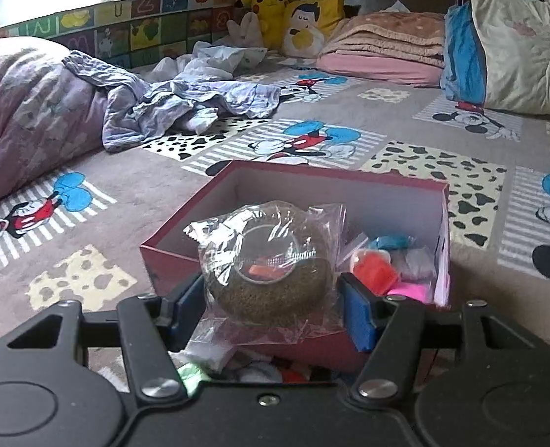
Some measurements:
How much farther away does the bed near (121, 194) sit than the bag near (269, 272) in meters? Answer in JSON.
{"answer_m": 0.511}

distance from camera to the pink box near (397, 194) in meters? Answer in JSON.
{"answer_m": 0.407}

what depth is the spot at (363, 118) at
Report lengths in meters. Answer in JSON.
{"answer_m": 0.863}

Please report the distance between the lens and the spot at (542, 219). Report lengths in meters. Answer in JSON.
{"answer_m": 0.460}

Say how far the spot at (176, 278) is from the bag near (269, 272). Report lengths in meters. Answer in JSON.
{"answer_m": 0.221}

